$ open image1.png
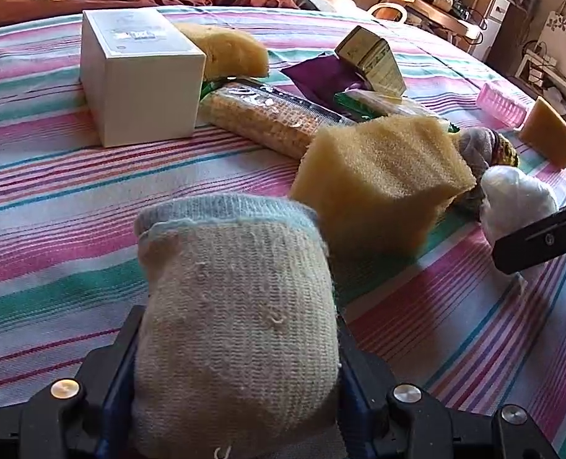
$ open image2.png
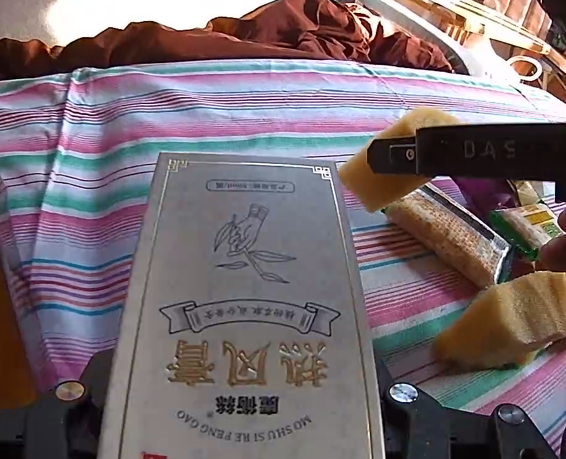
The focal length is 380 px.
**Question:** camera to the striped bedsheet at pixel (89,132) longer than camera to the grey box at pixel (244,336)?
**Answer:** yes

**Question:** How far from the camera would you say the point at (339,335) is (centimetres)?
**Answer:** 8.7 cm

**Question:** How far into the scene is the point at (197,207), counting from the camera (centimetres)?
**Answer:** 10.1 cm

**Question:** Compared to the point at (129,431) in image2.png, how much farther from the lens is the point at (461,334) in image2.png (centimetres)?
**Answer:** 11.9 cm

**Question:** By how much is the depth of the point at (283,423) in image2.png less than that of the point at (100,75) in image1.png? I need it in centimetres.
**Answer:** 8.8 cm

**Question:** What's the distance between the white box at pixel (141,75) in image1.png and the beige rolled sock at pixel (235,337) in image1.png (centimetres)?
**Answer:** 13.6 cm

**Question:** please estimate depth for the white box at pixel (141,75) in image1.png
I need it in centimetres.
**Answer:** 16.1 cm

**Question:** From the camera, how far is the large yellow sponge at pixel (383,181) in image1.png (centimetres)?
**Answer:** 12.7 cm

